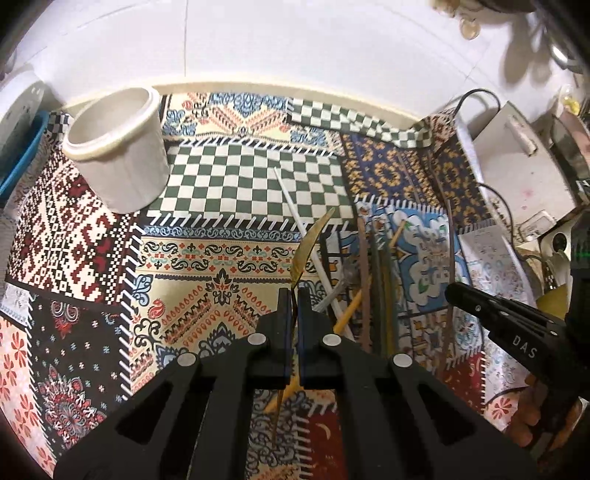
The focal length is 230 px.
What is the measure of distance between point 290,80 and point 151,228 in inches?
10.42

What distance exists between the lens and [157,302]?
15.1 centimetres

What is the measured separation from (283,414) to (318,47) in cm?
40.1

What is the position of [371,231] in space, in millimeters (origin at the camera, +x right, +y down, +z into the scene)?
(80, -7, 230)

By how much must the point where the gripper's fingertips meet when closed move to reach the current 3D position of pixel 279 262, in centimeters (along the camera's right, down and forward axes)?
(-1.3, -1.4, 6.3)

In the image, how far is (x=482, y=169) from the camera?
0.954ft

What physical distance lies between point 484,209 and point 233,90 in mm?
372

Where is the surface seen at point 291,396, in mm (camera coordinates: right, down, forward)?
(-3, 123, 145)

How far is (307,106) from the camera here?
28.8 centimetres

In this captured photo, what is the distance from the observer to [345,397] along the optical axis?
0.054 m

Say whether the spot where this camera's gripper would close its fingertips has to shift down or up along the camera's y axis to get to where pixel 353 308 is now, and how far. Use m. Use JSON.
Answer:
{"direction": "down", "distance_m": 0.026}

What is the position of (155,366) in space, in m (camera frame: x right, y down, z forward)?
(-0.107, 0.098, 0.129)

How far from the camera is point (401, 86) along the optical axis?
27.8 cm

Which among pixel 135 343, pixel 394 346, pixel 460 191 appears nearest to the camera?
pixel 135 343

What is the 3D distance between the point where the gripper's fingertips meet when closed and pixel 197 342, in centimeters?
8.9

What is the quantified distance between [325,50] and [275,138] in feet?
0.490

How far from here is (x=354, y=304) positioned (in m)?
0.185

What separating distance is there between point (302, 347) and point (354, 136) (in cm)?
30.7

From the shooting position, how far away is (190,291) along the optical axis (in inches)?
6.42

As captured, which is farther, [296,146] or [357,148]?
[357,148]

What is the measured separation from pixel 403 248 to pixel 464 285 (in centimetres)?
8.9

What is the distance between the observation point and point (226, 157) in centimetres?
23.0

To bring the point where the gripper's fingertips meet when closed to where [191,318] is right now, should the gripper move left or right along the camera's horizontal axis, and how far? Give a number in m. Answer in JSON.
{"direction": "left", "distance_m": 0.080}

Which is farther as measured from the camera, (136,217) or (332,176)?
(332,176)

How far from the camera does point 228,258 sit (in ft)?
0.602

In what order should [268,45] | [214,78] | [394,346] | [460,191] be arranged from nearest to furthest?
[394,346] → [268,45] → [214,78] → [460,191]
